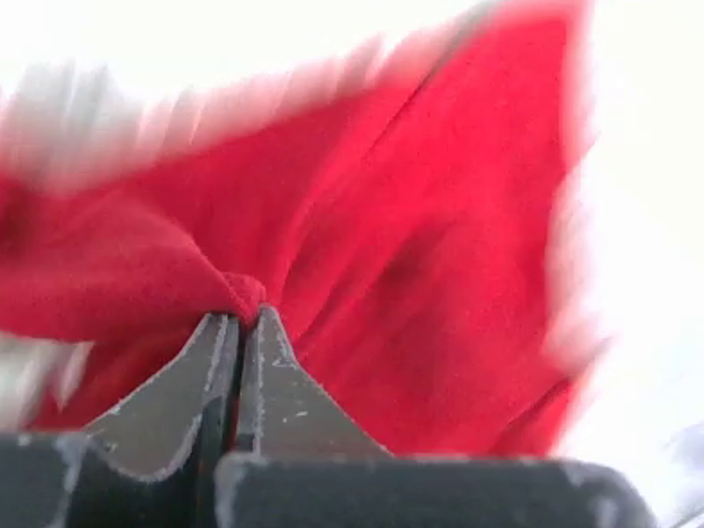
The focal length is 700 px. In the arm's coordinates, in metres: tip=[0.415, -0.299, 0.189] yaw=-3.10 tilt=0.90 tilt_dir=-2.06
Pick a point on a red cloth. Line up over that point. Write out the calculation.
Red cloth: pixel (380, 213)
Spot straight below the gripper: (51, 231)
Offset right in the picture ≈ 0.156 m
Offset up in the picture ≈ 0.003 m
Picture right, in the arm's axes = (cos(yaw), sin(yaw)) = (cos(-3.10), sin(-3.10)) = (-0.999, -0.042)
Picture up, in the arm's axes = (-sin(yaw), cos(yaw)) = (0.042, -0.999)
Move = offset right × picture right + offset up × picture up = 0.156 × (-0.999, -0.042) + 0.003 × (0.042, -0.999) = (-0.156, -0.010) m
Target = tip + move = (0.415, -0.299) + (-0.156, -0.010) = (0.259, -0.309) m
Distance to move = √((-0.156)² + (-0.010)²) = 0.156 m
Lined up to begin with (within 0.02 m)? 0.156 ≥ 0.02, so no
